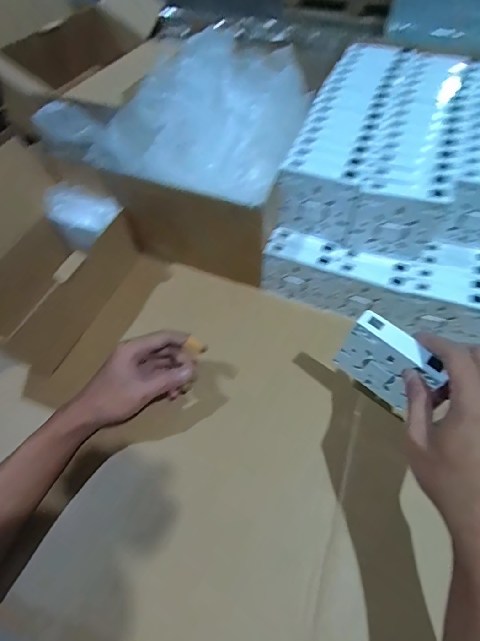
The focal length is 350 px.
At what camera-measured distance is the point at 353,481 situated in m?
0.405

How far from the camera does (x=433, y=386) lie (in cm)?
30.3

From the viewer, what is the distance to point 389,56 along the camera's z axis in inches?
18.79

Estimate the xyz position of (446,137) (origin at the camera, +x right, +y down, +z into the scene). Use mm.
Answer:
(231, -204, 393)

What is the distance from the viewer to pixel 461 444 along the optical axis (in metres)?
0.242

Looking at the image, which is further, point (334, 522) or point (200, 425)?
point (200, 425)

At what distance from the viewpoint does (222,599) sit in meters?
0.371

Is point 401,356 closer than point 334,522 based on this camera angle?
Yes

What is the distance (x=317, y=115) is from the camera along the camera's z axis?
42.2 cm

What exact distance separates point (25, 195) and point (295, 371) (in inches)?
15.95

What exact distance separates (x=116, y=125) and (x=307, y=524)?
51.7 centimetres

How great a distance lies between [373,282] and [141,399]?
0.960ft

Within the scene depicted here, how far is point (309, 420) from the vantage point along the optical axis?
1.367 feet

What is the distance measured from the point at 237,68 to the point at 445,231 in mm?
349

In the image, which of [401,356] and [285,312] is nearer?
[401,356]

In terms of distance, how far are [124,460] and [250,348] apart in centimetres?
20.2

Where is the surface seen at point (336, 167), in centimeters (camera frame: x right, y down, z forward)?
(10.2, -16.2, 37.5)

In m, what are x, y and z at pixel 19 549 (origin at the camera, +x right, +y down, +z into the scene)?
(-0.220, 0.228, 0.351)

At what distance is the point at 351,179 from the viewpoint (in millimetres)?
367

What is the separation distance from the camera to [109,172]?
1.394 ft

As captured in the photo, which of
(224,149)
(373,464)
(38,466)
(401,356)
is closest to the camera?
(401,356)

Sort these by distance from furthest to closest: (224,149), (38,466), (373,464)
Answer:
1. (224,149)
2. (373,464)
3. (38,466)

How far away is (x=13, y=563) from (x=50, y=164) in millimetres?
447
